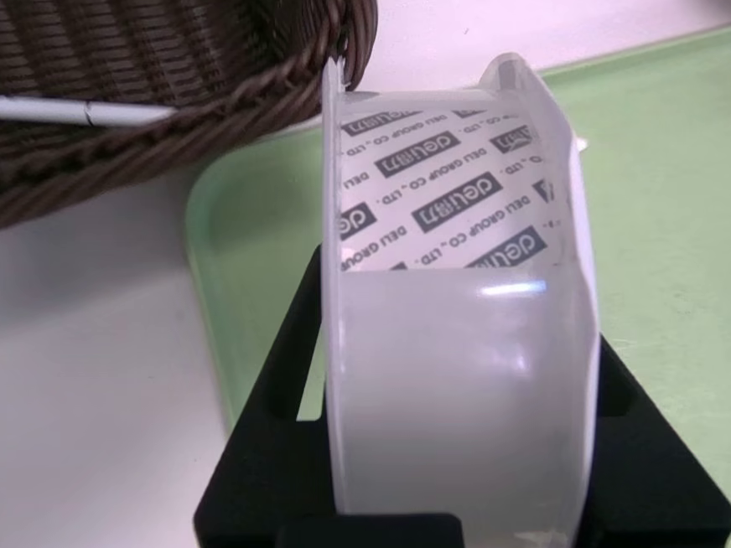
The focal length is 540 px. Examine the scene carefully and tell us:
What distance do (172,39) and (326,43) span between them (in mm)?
130

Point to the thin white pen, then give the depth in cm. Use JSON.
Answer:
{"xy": [13, 108], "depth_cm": 25.0}

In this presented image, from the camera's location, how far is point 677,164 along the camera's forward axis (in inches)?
10.28

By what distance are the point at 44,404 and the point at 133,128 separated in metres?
0.15

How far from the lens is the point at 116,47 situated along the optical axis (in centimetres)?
25.8

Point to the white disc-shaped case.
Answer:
(453, 320)

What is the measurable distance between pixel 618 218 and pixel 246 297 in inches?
7.12

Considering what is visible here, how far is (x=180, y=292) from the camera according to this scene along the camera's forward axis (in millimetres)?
255

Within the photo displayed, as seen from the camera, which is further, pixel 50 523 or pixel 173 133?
pixel 50 523

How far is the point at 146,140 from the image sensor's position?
0.554 feet

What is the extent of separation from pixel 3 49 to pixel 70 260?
0.11m

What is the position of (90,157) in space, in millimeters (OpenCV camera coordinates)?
(-86, -36, 169)

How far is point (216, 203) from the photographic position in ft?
0.82

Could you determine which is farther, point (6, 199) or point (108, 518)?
point (108, 518)

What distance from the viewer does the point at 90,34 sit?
259 mm

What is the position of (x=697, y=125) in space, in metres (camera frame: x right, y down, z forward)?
(0.166, -0.074, 0.263)

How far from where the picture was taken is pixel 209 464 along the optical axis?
9.72 inches

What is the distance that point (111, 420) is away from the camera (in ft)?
0.81
